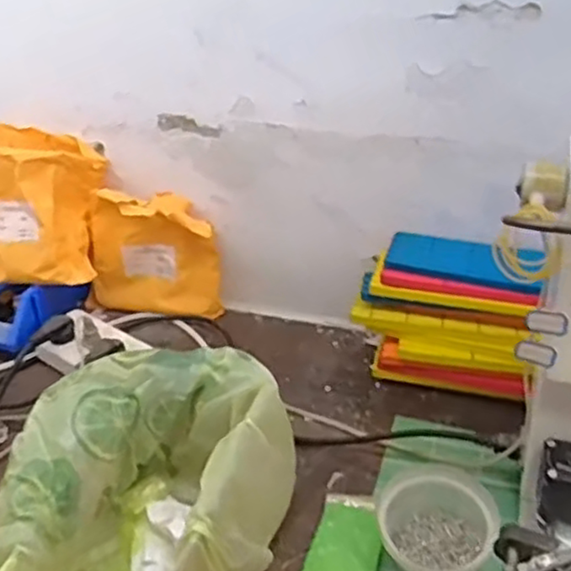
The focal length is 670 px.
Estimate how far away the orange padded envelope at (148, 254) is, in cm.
83.0
